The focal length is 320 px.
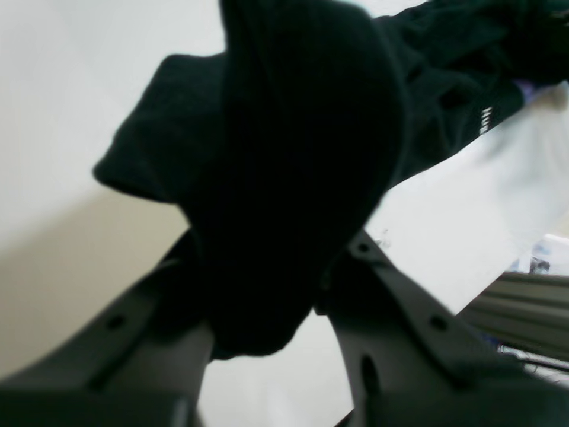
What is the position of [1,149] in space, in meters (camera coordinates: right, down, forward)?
(-0.219, -0.050, 0.245)

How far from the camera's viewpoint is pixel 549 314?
1.060ft

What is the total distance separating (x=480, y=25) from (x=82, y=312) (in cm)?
43.3

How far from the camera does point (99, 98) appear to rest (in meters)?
0.261

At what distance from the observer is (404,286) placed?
76 mm

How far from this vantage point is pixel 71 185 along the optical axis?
0.252 m

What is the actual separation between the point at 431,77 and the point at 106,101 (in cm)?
28.1

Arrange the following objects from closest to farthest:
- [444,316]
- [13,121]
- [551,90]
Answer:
[444,316] → [13,121] → [551,90]

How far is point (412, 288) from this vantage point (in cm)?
7.5

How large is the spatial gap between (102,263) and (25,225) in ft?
0.211

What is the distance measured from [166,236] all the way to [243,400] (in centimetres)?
14.5

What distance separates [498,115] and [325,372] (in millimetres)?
295

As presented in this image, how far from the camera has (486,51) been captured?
1.021ft

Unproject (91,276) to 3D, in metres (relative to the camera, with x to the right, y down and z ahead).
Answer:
(-0.150, 0.049, 0.248)

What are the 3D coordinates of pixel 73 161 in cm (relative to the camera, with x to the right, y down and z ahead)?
(-16.8, -4.1, 25.3)

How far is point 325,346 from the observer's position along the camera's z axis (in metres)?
0.270

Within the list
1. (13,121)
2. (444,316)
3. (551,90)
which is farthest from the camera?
(551,90)

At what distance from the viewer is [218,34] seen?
0.284m

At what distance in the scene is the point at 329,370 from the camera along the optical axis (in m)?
0.269

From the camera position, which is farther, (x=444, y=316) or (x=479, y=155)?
(x=479, y=155)

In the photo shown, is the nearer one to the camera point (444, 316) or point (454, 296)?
point (444, 316)

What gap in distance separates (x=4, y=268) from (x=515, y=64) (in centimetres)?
49.2
